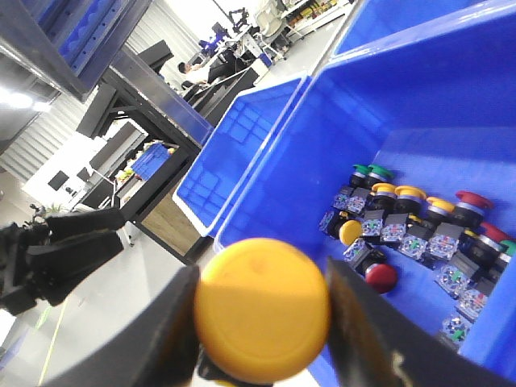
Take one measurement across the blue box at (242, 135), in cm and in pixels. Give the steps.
Physical size: about 31.5 cm
Opposite edges: (191, 220), (274, 85)
Size in pixels = sqrt((274 - 191)^2 + (220 - 85)^2) = 158 px
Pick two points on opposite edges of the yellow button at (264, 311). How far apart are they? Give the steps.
Physical size: about 3.5 cm
Opposite edges: (194, 311), (329, 311)
Size in pixels = 329 - 194 = 135 px
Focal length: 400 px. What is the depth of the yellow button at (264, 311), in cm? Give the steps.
Distance = focal length * physical size / size in pixels = 400 * 3.5 / 135 = 10.4 cm
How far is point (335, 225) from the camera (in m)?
0.587
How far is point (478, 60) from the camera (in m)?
0.385
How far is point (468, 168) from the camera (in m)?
0.479
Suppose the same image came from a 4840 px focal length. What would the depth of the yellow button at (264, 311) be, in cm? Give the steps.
Distance = focal length * physical size / size in pixels = 4840 * 3.5 / 135 = 125.5 cm
